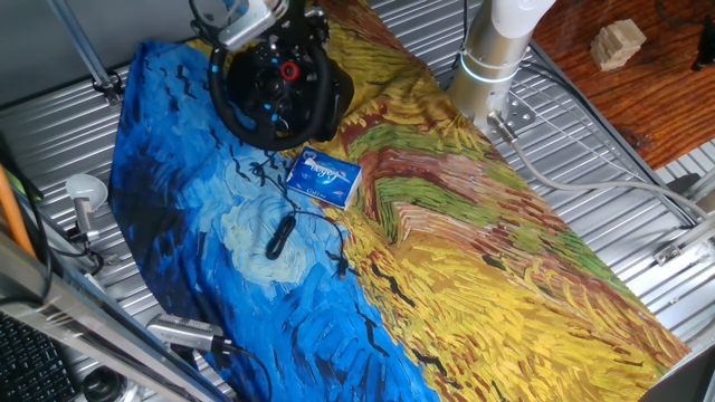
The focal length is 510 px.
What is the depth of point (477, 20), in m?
0.992
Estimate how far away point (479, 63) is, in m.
1.042
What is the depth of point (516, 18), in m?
0.919
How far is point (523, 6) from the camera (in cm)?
89.4
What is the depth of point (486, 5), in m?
0.945
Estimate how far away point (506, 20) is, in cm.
92.5
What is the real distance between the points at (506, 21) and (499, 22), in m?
0.013
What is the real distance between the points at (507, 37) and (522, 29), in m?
0.029
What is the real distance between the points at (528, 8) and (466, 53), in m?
0.183
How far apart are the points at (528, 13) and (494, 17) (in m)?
0.060
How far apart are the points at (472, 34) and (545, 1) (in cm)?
16.3
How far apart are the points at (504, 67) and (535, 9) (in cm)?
14.9
